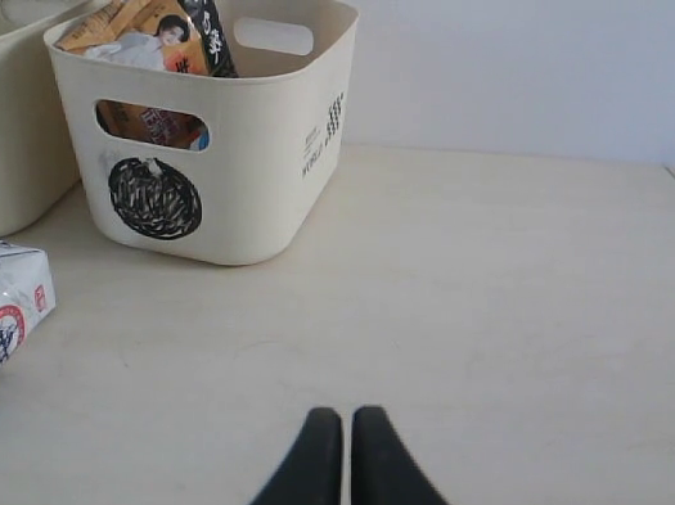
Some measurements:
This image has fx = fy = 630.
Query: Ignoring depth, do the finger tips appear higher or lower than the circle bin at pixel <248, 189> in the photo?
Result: Lower
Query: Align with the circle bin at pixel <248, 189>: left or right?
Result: Left
